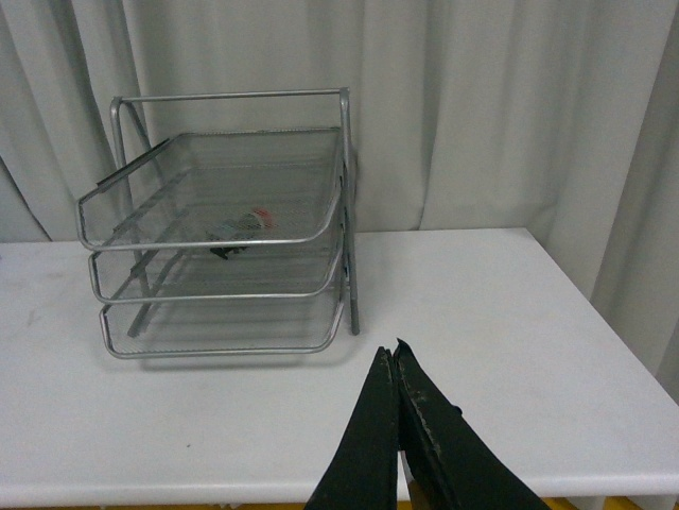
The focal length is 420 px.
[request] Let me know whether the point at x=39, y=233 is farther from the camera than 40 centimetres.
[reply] yes
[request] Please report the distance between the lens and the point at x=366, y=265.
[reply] 66.0 centimetres
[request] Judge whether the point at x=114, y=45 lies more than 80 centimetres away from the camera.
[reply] no
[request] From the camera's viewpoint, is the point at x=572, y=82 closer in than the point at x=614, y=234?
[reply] yes
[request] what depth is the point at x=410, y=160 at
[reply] 67.4 centimetres
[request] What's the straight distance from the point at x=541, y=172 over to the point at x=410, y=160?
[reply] 21.9 centimetres
